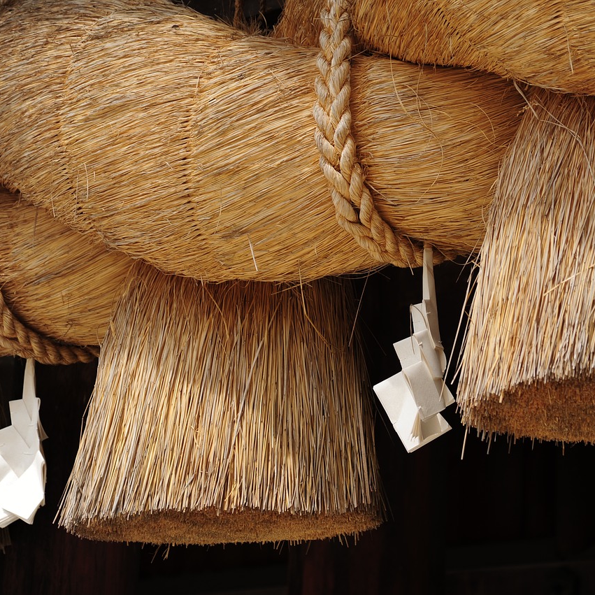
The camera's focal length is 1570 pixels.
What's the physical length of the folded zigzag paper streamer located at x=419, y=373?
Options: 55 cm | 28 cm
55 cm
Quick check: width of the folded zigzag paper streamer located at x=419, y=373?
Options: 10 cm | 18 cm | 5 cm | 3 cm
18 cm
